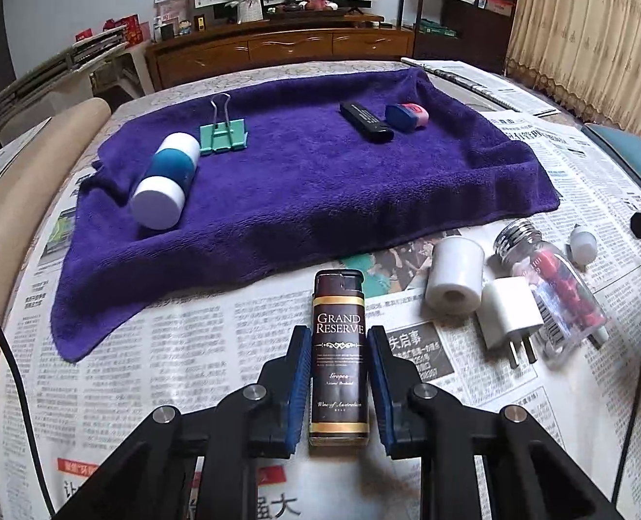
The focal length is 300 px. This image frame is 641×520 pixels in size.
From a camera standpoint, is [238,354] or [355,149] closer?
[238,354]

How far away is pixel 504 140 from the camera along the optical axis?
199 mm

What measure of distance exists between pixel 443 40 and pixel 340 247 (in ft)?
8.194

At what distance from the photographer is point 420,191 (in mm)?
154

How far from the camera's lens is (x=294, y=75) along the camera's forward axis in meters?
0.395

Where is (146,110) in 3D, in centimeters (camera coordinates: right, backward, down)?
(-26.5, -35.4, -22.1)

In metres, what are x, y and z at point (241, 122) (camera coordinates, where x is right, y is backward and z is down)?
(-0.070, -0.235, -0.119)

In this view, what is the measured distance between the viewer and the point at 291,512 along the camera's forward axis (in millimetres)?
88

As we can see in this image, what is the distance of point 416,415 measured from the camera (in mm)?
69

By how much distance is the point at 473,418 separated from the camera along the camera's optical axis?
65 millimetres

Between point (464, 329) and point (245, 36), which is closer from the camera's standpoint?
point (464, 329)

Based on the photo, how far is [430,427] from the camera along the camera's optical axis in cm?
6.3

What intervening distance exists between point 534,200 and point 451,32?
2473mm

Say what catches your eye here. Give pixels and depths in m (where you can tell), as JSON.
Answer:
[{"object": "white plug adapter", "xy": [511, 316], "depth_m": 0.116}, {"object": "black bar", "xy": [366, 122], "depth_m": 0.245}, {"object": "purple towel", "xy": [322, 183], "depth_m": 0.205}, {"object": "clear bottle", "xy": [554, 290]}, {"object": "white roll", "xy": [454, 273], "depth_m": 0.129}, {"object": "green binder clip", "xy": [223, 135], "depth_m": 0.235}]

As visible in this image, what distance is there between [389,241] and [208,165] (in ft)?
0.525

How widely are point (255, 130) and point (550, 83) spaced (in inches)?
106.11

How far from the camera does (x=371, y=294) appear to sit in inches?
6.01

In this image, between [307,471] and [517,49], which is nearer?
[307,471]
